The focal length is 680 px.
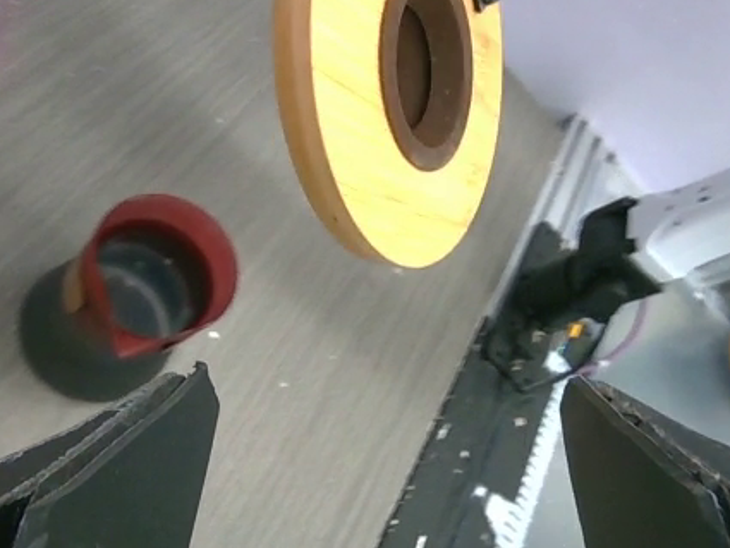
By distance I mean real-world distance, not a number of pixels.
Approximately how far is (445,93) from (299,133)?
7.5 cm

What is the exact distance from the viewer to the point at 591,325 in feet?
2.366

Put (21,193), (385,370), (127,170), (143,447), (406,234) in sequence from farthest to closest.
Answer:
(385,370), (127,170), (21,193), (406,234), (143,447)

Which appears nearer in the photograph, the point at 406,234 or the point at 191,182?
the point at 406,234

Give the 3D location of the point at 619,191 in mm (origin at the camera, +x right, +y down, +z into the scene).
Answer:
(330, -107, 863)

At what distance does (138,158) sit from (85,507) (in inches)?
17.02

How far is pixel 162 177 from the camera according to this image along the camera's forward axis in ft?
1.616

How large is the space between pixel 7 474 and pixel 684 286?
0.933 metres

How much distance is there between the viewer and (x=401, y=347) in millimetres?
568

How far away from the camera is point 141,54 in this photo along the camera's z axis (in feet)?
1.700

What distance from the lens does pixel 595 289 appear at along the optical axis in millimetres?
581

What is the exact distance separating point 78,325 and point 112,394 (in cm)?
7.8

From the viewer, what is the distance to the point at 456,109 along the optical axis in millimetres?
218

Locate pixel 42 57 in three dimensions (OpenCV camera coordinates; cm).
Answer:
(-21.8, -14.6, 47.1)

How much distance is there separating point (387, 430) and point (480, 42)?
14.33 inches

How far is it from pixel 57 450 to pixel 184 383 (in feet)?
0.118

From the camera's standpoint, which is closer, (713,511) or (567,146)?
(713,511)

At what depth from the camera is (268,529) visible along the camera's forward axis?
448mm

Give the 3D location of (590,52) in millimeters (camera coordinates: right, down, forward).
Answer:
(269, -265, 802)

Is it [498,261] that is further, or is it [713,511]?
[498,261]

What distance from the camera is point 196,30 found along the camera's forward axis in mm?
556

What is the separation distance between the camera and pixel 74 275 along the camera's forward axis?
33.6 cm

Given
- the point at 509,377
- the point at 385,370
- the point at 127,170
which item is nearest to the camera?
the point at 127,170
